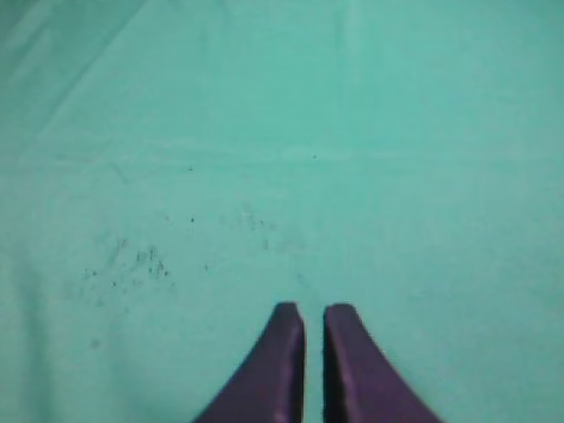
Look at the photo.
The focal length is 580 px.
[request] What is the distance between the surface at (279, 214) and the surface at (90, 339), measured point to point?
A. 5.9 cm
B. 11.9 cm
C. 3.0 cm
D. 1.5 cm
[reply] B. 11.9 cm
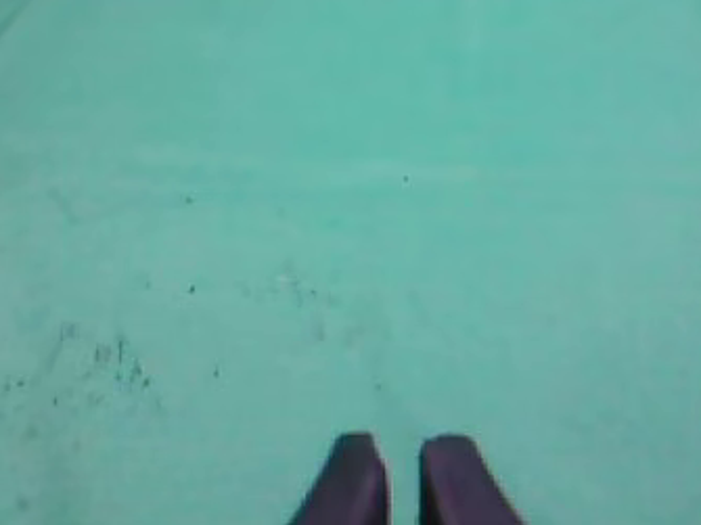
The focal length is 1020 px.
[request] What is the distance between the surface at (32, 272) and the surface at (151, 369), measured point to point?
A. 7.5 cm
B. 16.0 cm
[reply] A. 7.5 cm
